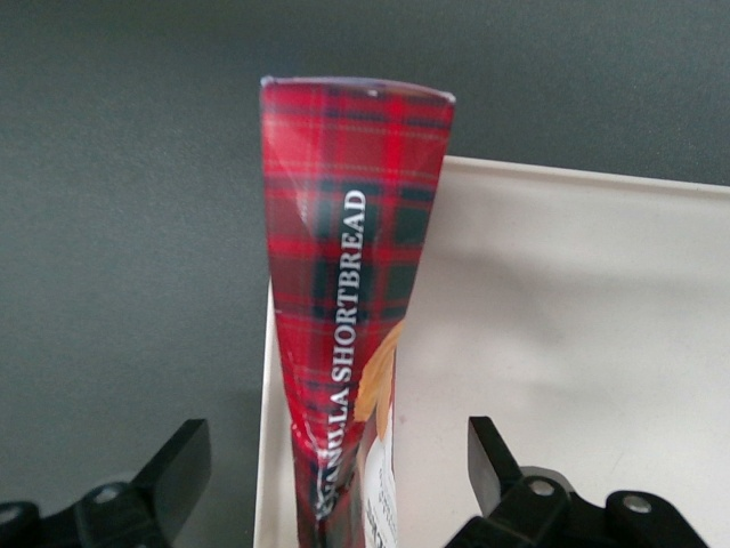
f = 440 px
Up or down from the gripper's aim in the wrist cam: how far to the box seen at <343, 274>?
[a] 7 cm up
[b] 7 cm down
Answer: a
